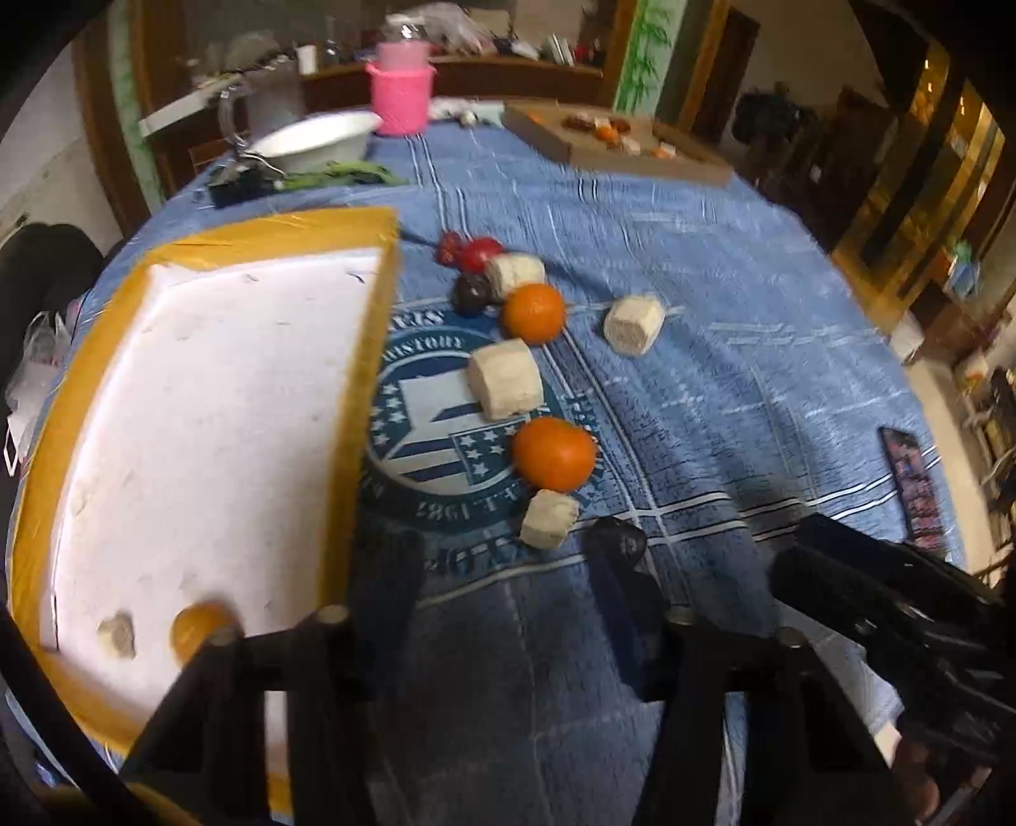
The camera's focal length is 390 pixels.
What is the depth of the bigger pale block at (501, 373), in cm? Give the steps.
Real span ≈ 3.4 cm
Opposite edges: (493, 344), (515, 416)
Span in the image = sqrt((515 - 493)^2 + (416 - 344)^2) = 75 px
Distance = focal length * real span / span in the image = 390 * 3.4 / 75 = 17.7 cm
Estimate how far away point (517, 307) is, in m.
0.20
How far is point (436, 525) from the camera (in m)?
0.16
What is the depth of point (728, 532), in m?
0.15
